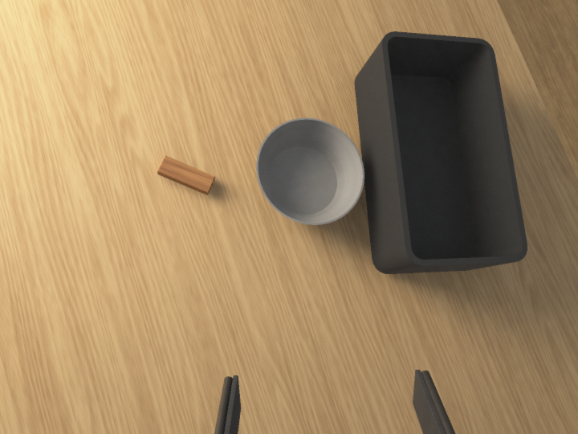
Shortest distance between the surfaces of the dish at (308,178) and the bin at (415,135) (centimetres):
1.5 cm
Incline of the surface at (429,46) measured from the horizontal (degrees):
90°
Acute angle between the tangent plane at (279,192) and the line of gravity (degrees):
90°
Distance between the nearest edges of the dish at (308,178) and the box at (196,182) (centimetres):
4.6 cm
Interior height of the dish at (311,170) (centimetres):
3.5 cm
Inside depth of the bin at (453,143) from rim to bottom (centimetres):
7.4 cm
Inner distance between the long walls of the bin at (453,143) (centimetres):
11.9 cm
